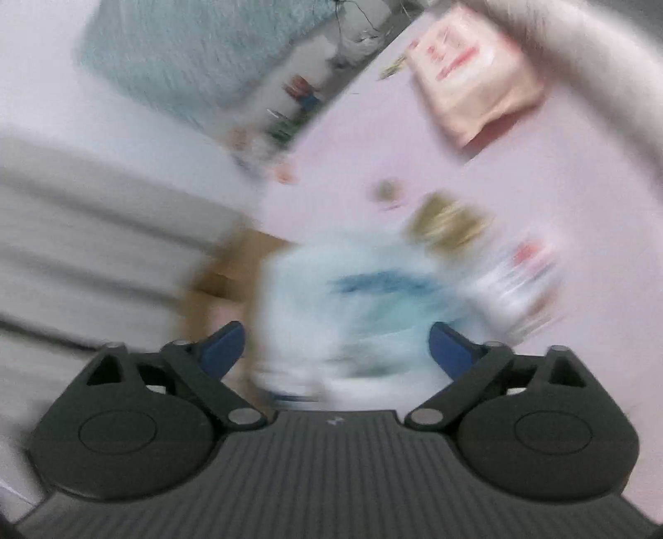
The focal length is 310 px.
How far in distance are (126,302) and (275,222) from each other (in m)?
1.453

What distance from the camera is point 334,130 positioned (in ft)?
1.533

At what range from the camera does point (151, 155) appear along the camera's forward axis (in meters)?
1.589

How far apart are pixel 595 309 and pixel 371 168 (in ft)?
0.996

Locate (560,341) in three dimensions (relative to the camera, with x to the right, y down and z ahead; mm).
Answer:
(169, 60, 181)

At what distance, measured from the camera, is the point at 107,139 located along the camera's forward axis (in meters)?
1.362

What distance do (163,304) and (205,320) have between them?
1.318 metres

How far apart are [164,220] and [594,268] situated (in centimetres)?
202.4

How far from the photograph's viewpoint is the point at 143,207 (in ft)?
5.264

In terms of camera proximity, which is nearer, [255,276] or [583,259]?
[583,259]

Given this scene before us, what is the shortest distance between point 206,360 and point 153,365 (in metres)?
0.018

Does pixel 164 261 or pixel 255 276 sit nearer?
pixel 255 276

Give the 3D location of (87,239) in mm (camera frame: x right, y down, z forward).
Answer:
(-1450, -132, 1375)

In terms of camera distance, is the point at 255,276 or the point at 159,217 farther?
the point at 159,217

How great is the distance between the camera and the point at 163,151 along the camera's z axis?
1.666 metres

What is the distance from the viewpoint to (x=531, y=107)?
223 mm

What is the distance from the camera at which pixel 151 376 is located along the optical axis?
0.234 ft

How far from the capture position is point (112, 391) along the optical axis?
5.4 centimetres

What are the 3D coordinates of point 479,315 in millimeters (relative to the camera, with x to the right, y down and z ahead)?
(123, 46, 240)

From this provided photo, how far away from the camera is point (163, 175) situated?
161.8 cm

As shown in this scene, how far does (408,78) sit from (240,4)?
160.6 centimetres

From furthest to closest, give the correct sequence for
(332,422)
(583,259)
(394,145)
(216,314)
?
(216,314)
(394,145)
(583,259)
(332,422)

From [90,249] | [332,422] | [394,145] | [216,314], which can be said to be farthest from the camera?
[90,249]
